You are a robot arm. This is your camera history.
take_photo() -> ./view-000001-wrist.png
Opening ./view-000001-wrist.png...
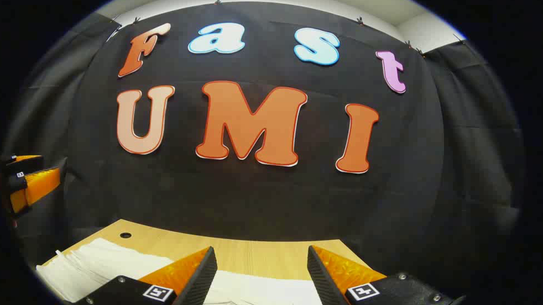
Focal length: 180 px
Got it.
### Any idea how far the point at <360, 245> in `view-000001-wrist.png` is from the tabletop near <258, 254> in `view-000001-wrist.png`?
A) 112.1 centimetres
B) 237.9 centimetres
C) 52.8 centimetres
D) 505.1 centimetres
C)

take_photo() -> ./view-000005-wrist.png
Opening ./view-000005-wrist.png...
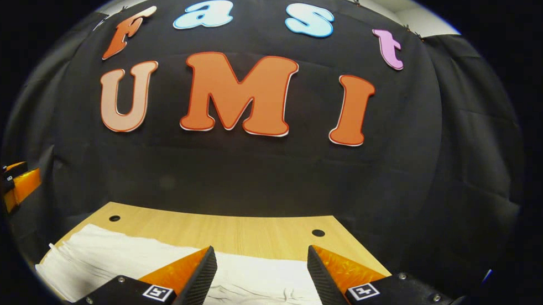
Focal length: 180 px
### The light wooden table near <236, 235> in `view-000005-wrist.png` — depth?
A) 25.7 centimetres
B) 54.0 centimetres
B)

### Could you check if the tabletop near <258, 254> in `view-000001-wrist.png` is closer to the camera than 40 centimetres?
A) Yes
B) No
B)

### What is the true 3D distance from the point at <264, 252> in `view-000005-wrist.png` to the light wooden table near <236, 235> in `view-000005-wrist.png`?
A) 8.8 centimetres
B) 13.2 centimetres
B)

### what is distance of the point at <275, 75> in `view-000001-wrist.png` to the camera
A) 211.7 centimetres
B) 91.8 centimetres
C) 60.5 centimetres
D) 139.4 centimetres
C)

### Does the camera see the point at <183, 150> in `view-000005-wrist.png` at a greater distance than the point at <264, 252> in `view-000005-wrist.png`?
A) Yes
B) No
A)

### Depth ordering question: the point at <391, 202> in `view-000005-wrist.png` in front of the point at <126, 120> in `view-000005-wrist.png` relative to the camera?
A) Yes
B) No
B)

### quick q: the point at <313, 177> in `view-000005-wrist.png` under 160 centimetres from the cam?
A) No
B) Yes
B)

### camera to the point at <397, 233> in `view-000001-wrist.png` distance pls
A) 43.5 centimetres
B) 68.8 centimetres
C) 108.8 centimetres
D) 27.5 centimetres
B)

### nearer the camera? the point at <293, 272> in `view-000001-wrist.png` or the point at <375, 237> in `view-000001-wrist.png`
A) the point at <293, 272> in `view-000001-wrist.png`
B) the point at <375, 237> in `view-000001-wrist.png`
A)

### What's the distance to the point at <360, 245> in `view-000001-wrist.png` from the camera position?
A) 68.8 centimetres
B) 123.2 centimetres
A)

